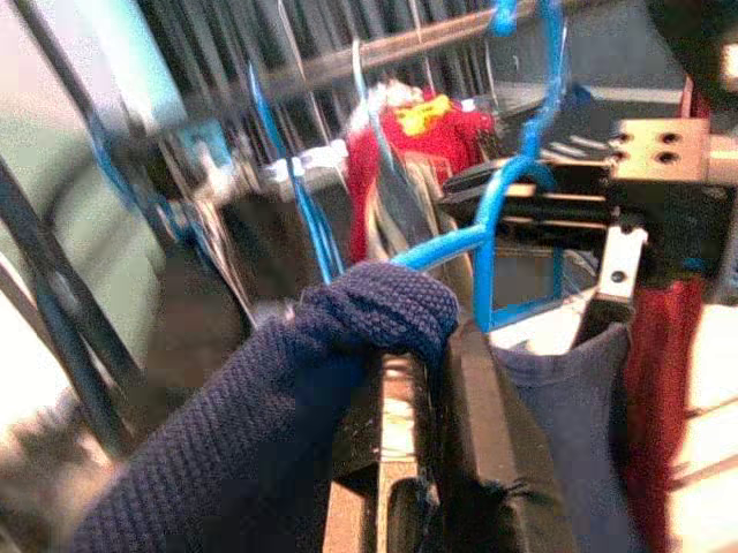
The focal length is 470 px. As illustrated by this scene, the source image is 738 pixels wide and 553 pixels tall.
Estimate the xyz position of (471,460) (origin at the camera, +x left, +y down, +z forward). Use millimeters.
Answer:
(-14, 25, 63)

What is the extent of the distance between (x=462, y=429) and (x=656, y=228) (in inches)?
5.83

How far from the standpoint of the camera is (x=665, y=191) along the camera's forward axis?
165 millimetres

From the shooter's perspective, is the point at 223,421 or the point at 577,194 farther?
the point at 577,194

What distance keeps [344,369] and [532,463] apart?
35mm

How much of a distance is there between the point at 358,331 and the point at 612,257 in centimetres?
13.0

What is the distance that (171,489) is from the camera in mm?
75

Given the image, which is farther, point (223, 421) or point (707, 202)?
point (707, 202)

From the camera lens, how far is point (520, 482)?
2.39 inches

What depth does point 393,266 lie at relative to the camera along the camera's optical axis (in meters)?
0.090

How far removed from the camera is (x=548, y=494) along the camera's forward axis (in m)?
0.061

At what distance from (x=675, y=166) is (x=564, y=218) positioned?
0.136 ft

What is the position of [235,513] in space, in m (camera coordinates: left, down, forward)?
(0.023, 0.040, 0.078)

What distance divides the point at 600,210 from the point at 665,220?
0.90 inches

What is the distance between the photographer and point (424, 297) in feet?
0.273

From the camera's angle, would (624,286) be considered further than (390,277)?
Yes

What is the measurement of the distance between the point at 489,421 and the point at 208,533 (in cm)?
4.9

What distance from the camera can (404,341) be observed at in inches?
3.14

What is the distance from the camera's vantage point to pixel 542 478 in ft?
0.205

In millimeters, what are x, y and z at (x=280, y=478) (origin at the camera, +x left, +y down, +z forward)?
(16, 36, 82)

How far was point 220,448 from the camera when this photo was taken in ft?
0.252
